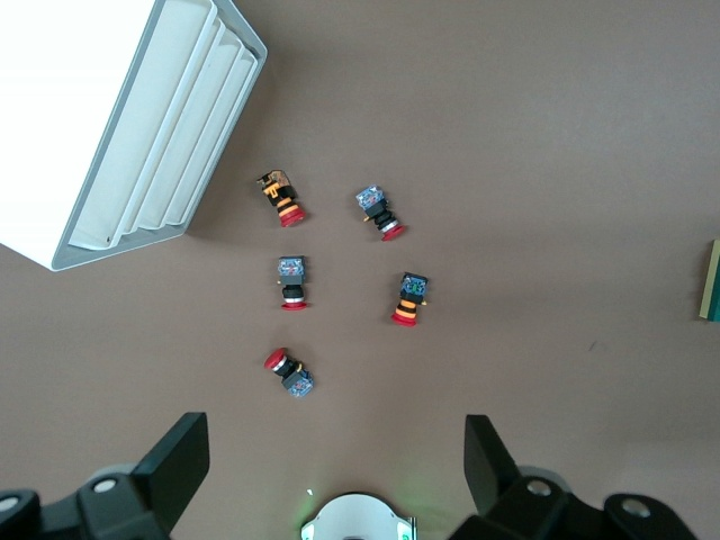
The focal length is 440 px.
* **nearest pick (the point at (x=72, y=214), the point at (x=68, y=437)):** the point at (x=72, y=214)
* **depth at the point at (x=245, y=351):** 68.2 centimetres
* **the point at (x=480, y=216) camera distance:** 63.8 centimetres
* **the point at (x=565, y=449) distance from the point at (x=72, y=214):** 75.8 centimetres
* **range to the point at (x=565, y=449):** 71.7 centimetres
